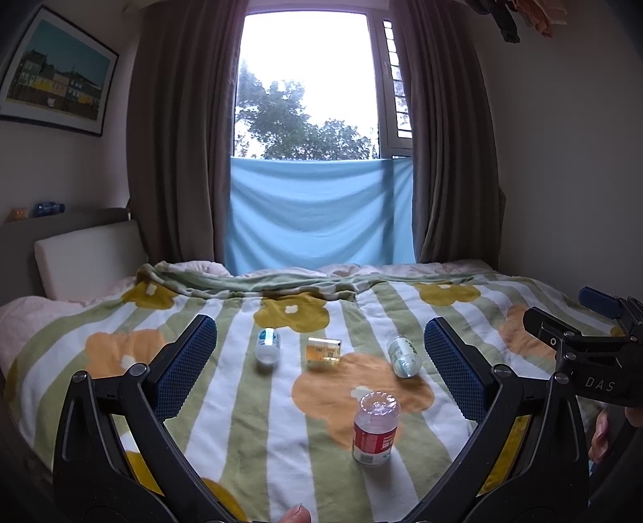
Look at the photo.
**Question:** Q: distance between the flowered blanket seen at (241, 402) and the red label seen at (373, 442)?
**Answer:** 27.5 cm

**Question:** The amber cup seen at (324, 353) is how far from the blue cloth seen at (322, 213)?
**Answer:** 92.9 cm

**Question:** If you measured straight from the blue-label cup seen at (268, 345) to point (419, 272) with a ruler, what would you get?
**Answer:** 84.2 cm

